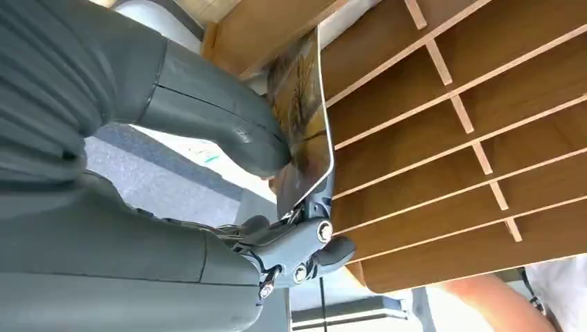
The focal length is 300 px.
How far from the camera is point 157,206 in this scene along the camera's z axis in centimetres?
212.3

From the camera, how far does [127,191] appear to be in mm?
1933

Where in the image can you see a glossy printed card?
[302, 124]
